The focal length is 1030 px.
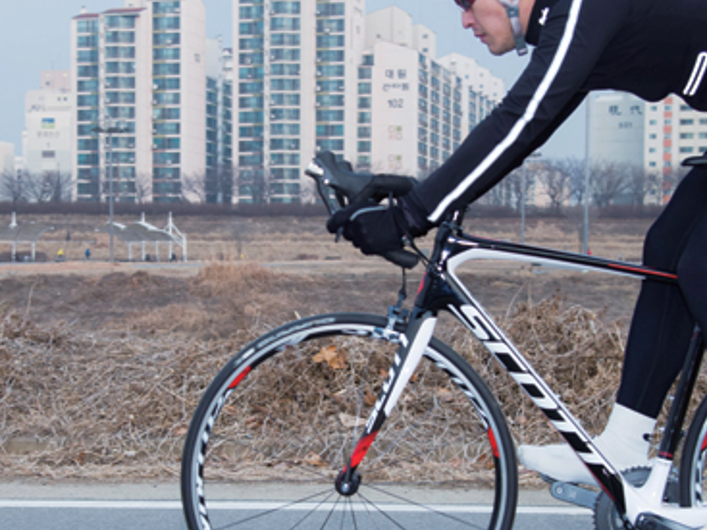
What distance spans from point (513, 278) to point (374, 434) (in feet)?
82.1

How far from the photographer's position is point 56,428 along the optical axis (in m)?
5.91

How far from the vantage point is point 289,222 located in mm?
74054

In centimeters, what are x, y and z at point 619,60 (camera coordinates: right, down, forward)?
(66, -51, 256)

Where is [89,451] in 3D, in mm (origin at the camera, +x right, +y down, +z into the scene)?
(-1412, 1004, 5572)

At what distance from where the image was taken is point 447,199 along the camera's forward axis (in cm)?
251

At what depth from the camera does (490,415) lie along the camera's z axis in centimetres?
263

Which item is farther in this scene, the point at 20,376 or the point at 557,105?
the point at 20,376

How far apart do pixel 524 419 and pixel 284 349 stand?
3264 millimetres

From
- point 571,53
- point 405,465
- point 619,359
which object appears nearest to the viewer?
point 571,53

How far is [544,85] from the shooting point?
7.95ft

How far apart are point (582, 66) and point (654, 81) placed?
293 mm

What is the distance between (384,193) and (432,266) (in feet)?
0.85

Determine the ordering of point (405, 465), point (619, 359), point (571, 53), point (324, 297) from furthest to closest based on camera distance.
1. point (324, 297)
2. point (619, 359)
3. point (405, 465)
4. point (571, 53)

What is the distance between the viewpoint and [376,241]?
2.50 metres

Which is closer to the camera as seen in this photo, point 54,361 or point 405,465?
point 405,465

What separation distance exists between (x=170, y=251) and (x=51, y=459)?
49.6m

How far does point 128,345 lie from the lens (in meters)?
7.35

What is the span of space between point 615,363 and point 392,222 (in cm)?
412

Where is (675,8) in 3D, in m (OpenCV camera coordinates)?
(0.78, -0.62, 2.50)

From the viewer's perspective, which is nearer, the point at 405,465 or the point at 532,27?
the point at 532,27

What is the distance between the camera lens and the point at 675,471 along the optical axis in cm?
269

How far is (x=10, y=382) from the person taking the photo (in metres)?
6.47
